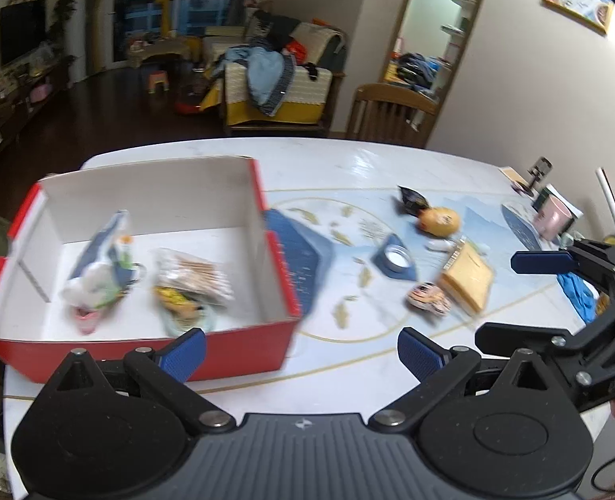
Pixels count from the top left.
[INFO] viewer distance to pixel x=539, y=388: 2.3 in
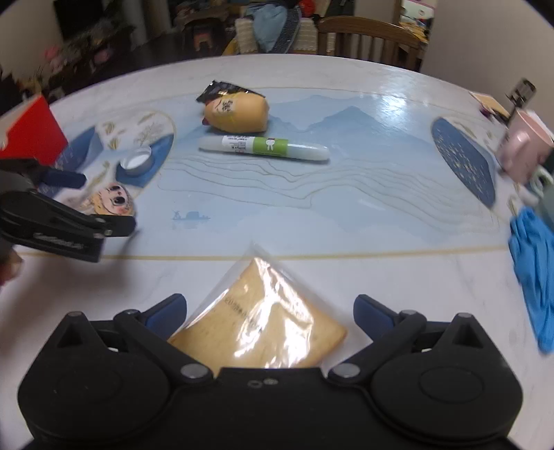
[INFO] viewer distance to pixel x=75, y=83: 73.6 in
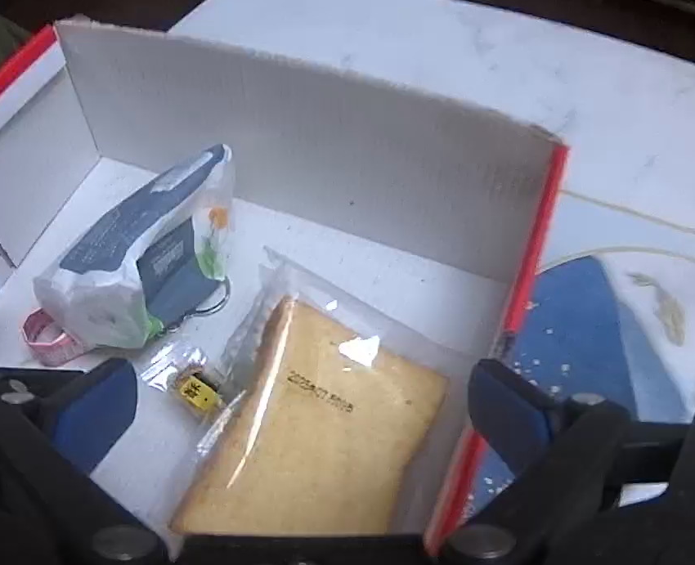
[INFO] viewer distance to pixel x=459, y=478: 6.5 in
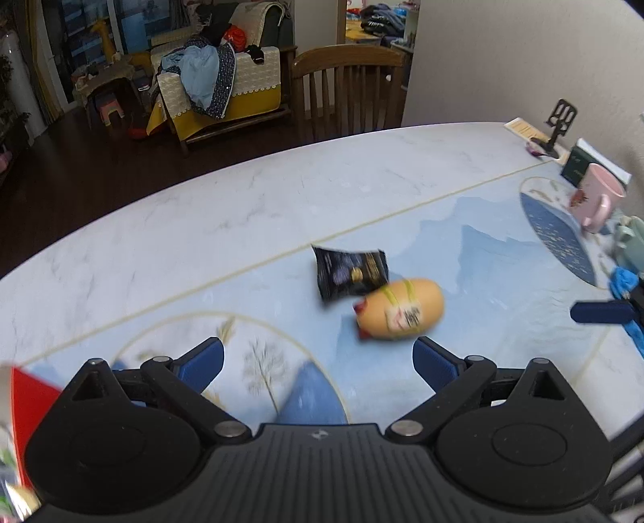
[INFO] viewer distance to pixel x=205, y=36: 57.9 in
